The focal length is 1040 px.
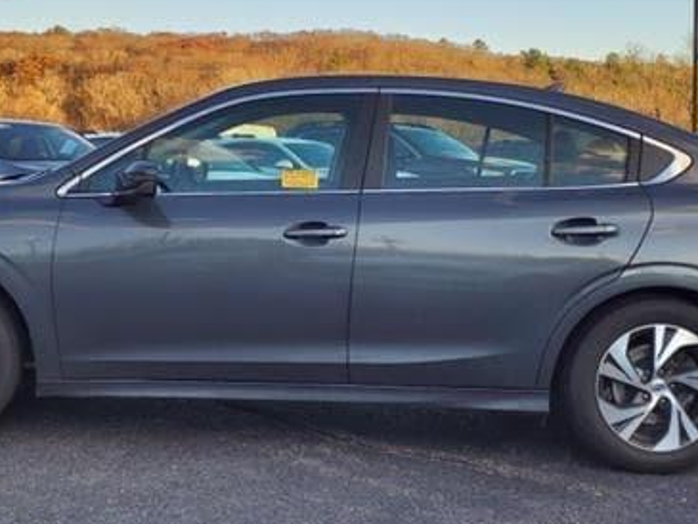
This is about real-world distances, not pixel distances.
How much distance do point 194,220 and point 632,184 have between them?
184cm

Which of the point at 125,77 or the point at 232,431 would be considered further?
the point at 125,77

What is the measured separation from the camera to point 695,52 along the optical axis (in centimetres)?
3095

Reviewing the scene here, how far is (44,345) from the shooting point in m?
4.42

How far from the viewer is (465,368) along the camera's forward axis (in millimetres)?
4400

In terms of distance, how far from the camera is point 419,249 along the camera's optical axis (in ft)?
14.2

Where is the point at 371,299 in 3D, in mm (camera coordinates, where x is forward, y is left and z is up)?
(4330, -93, -152)

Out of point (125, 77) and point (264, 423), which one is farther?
point (125, 77)

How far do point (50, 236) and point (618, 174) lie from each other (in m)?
2.41

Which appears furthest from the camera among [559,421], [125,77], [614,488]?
[125,77]

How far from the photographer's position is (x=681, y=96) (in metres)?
40.1

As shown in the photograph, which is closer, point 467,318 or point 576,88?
point 467,318

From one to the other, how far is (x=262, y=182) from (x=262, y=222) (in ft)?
0.65

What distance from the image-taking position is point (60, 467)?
4.29 metres

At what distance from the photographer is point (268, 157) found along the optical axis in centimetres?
455

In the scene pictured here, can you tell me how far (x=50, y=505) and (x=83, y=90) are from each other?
76.0m

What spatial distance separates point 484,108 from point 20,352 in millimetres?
2275

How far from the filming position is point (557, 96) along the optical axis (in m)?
4.55

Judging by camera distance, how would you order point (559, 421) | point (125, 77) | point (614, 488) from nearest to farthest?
point (614, 488) < point (559, 421) < point (125, 77)

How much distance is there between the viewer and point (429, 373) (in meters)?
4.41

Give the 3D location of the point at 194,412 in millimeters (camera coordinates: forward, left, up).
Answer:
(5130, 760, -734)

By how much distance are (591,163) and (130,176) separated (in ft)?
6.38

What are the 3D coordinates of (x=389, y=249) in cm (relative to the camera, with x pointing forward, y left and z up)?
(431, -16, 5)
